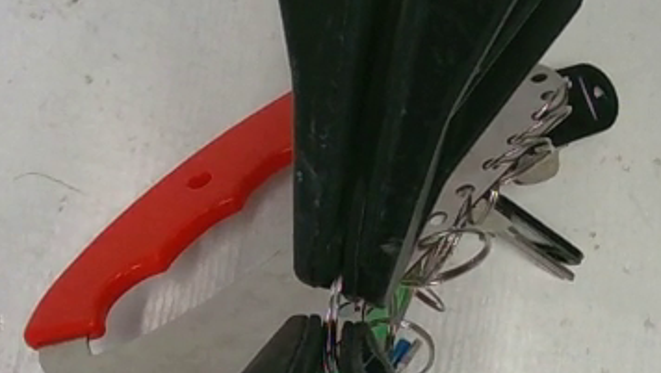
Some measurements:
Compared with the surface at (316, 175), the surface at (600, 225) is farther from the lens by 113 millimetres.
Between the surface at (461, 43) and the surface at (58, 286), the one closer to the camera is the surface at (461, 43).
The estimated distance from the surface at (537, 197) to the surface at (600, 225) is 22 millimetres.
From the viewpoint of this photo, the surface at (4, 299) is 223 millimetres away.
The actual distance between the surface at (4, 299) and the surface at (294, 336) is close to 126 millimetres.
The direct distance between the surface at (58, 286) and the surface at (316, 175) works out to 107 millimetres.
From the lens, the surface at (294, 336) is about 129 millimetres away.
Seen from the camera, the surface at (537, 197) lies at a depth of 246 millimetres.
